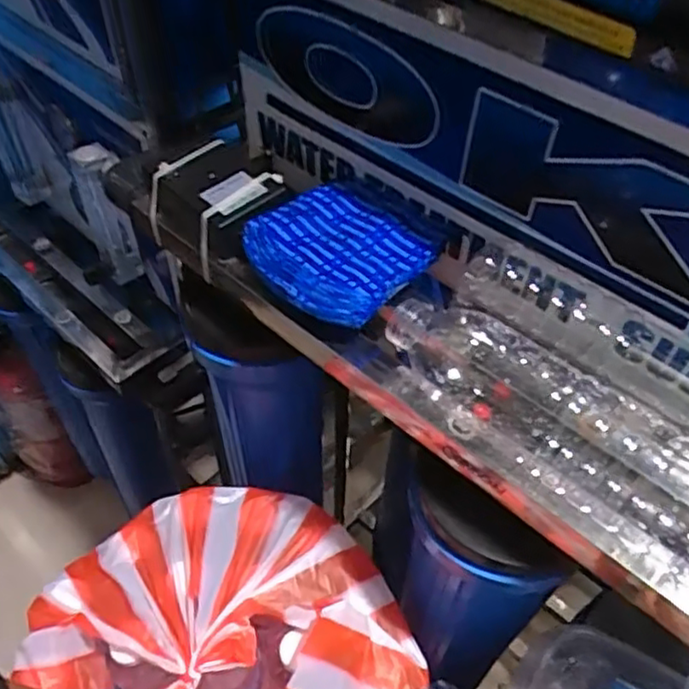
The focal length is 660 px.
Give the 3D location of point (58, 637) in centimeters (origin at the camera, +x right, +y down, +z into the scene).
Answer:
(-22.1, 22.6, 51.3)

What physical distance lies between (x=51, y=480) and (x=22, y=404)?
0.276 metres

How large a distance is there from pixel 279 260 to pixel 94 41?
0.389 meters

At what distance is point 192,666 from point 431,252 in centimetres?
34.7

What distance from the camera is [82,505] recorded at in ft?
4.963

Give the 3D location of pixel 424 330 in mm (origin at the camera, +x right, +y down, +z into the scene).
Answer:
(47, -9, 391)

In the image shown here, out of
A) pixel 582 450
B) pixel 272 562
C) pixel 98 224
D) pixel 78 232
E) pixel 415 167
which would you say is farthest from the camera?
pixel 78 232

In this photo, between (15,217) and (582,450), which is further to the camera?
(15,217)

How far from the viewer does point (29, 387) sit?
4.057 feet

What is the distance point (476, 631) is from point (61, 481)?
3.838 ft

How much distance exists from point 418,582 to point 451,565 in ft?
0.372

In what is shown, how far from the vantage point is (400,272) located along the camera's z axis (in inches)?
16.70

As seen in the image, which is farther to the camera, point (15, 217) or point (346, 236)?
point (15, 217)

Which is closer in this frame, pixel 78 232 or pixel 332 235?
pixel 332 235

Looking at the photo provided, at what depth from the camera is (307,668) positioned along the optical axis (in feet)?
1.604

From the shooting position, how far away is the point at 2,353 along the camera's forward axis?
3.881 ft

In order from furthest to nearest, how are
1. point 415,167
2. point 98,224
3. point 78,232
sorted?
point 78,232 → point 98,224 → point 415,167

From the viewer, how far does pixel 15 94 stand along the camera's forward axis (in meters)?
0.866

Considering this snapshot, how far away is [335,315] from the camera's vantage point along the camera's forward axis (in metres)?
0.404

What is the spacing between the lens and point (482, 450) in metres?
0.384

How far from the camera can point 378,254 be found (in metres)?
0.434

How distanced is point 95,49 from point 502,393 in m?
0.530

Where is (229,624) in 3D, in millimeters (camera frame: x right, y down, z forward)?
(-86, 209, 496)
